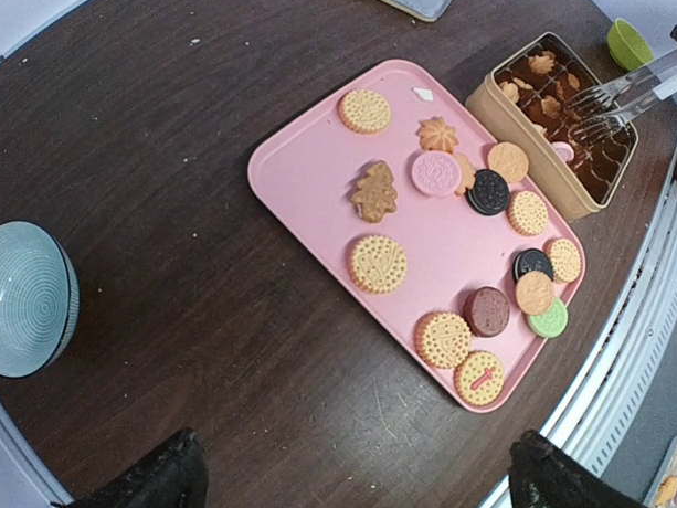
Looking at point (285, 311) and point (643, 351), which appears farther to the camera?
point (643, 351)

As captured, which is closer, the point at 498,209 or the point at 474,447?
the point at 474,447

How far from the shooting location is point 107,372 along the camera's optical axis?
247 millimetres

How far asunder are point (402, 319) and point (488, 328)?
7.6 cm

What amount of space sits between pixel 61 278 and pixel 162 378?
0.11 meters

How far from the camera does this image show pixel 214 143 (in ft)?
1.00

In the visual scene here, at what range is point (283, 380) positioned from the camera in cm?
27.3

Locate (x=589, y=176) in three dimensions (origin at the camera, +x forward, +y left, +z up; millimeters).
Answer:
(333, -269, 86)

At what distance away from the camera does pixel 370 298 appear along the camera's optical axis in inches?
11.68

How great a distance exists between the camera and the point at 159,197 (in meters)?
0.28

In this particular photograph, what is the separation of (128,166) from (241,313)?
6.44 inches

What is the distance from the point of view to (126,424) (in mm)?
241

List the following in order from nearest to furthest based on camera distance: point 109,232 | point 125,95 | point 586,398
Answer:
point 109,232, point 125,95, point 586,398

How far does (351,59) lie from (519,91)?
18.1 centimetres

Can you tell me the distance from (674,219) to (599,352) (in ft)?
1.00

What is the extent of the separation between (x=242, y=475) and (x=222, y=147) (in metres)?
0.27

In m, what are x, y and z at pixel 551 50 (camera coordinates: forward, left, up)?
(0.371, -0.267, 0.262)

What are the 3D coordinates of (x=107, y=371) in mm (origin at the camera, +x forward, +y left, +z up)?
(247, 184, -91)

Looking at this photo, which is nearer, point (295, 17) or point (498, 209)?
point (498, 209)

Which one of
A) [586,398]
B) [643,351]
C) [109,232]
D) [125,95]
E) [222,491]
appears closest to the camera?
[222,491]

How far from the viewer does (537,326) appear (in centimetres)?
30.7

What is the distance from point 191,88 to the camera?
311mm

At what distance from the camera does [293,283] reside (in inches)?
11.47
